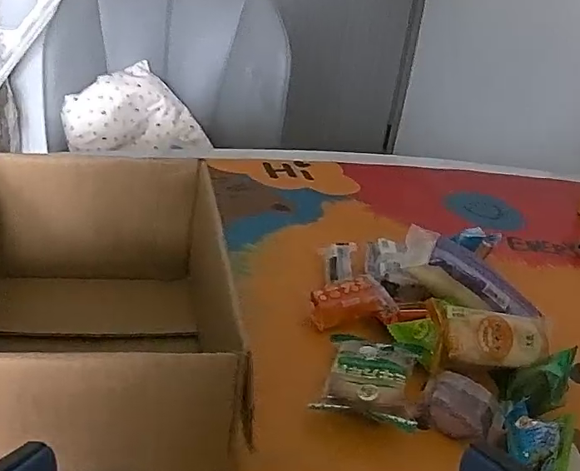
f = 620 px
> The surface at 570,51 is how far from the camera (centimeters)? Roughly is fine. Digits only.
136
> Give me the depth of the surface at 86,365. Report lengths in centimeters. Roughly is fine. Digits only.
24
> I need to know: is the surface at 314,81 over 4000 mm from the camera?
No
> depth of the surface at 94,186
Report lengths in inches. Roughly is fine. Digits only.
17
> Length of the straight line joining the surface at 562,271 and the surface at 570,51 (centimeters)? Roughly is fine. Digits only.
100
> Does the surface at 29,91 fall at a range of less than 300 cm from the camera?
Yes
